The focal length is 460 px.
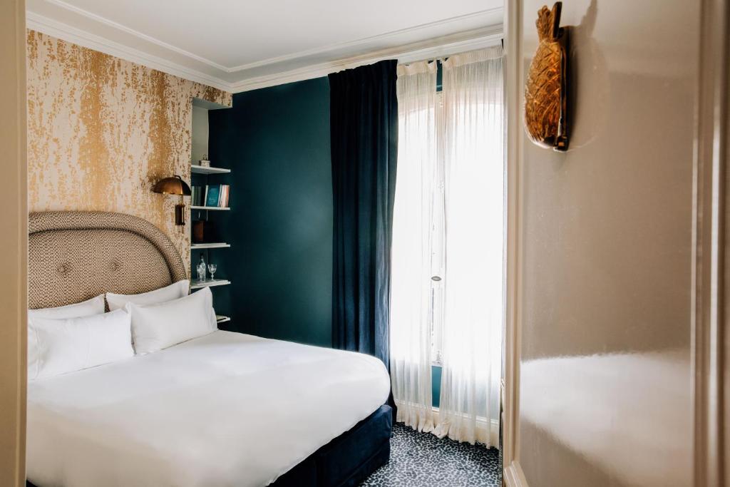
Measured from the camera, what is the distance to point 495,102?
304 centimetres

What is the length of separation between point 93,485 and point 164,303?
1.71m

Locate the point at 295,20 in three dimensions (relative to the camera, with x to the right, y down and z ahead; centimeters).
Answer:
(-45, -146, 302)

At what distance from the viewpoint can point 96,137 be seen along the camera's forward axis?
132 inches

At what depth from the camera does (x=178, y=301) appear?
134 inches

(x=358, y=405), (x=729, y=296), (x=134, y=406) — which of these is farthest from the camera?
(x=358, y=405)

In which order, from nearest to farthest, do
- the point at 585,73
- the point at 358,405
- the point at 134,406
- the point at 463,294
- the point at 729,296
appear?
the point at 729,296 → the point at 585,73 → the point at 134,406 → the point at 358,405 → the point at 463,294

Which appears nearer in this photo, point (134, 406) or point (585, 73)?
point (585, 73)

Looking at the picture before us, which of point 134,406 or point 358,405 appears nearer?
point 134,406

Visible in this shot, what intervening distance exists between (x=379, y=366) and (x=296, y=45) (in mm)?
2391

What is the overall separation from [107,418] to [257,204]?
2.52 metres

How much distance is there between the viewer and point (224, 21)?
305 cm

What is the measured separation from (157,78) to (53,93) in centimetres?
84

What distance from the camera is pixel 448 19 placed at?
118 inches

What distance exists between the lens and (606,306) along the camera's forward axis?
569 mm

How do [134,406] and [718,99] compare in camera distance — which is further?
[134,406]

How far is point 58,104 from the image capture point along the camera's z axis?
10.2 feet

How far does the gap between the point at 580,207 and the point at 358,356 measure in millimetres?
2412

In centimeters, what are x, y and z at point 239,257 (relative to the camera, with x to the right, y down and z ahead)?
(-118, 13, 434)

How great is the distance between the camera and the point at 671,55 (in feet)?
1.36

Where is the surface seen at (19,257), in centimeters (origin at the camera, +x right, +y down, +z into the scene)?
(-59, 2, 79)

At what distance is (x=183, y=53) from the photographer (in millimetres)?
3555

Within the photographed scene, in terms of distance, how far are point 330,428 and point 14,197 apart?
5.94ft
